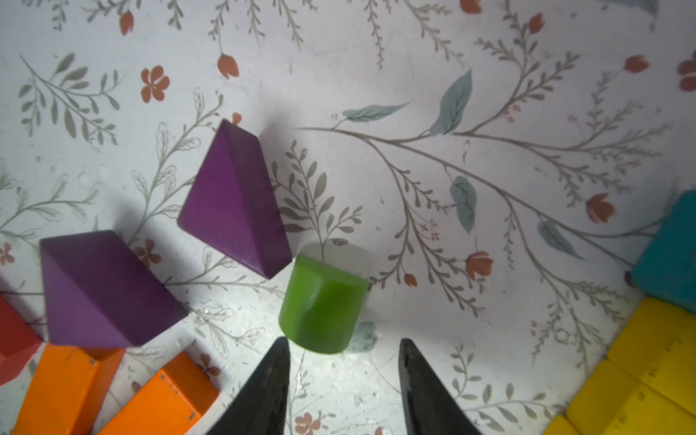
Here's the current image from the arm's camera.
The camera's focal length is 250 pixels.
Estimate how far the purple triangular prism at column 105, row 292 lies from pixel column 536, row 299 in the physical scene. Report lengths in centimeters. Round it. 19 centimeters.
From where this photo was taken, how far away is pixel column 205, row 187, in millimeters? 89 millimeters.
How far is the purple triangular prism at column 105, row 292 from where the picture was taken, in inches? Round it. 4 inches.
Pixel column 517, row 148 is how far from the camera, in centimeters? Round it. 11 centimeters.
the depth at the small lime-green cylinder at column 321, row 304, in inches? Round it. 4 inches.
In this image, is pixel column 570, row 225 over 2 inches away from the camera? Yes.
